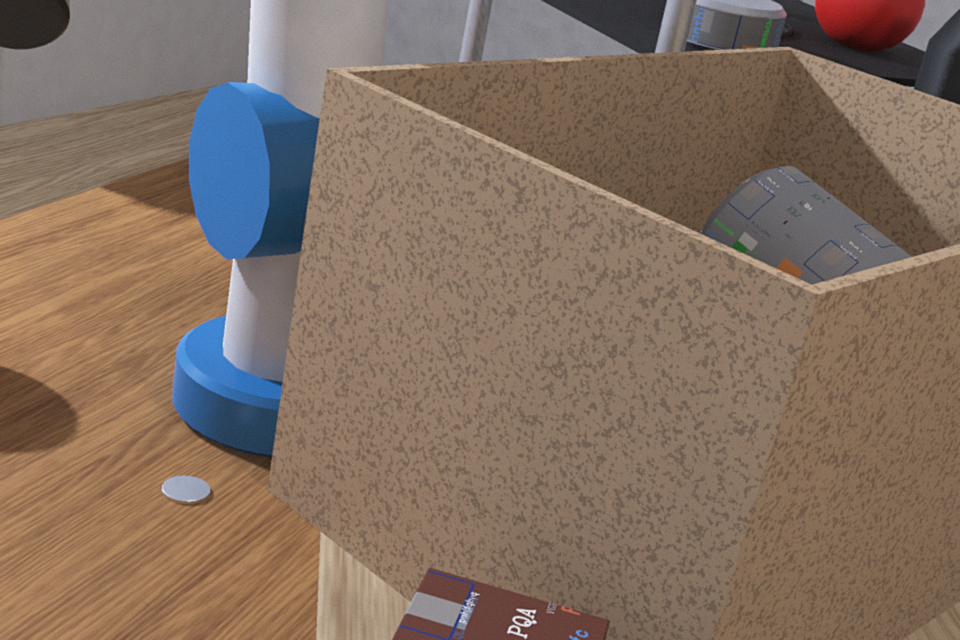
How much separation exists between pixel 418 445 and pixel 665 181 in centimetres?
29.4

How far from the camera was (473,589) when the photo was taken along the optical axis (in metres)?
0.514

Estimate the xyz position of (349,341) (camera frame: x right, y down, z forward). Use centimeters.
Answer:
(-6.0, 1.0, 63.5)

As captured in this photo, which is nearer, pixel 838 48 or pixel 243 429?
pixel 243 429

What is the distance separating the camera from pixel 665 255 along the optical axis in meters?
0.500

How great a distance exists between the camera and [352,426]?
644mm

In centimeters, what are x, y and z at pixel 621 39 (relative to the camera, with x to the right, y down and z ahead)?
(9.9, -19.6, 96.6)

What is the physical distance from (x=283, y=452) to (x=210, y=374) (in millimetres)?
72

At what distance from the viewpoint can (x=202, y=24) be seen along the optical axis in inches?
168.49

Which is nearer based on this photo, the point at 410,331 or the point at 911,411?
the point at 911,411

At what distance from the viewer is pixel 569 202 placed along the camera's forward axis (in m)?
0.528

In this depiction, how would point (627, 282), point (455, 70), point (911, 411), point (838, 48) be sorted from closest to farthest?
point (627, 282) < point (911, 411) < point (455, 70) < point (838, 48)

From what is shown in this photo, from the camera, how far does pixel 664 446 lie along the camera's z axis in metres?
0.515

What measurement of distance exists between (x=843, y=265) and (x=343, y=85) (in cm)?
24.5

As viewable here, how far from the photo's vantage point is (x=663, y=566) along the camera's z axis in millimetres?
525

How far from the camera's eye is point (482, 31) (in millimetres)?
1157

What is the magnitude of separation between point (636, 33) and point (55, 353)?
0.459 metres
